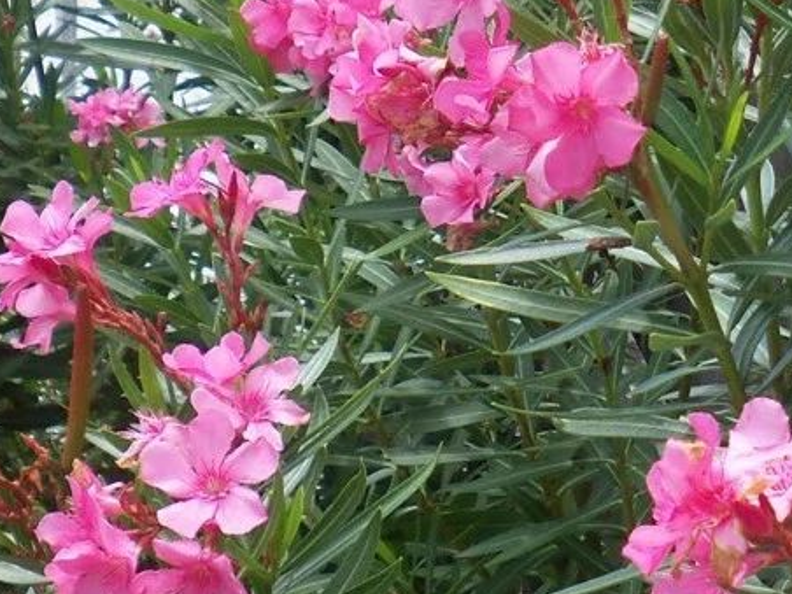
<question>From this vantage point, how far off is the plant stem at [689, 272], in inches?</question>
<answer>Estimated at 52.3 in.</answer>
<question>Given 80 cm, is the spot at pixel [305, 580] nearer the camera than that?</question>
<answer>No.</answer>
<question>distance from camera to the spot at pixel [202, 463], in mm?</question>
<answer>About 1170 mm from the camera.</answer>
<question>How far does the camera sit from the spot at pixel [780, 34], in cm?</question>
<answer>That's 140.8 cm.</answer>
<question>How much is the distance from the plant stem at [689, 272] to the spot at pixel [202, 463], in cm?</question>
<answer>approx 25.5 cm</answer>
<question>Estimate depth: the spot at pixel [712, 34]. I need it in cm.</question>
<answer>138.9 cm, roughly.</answer>
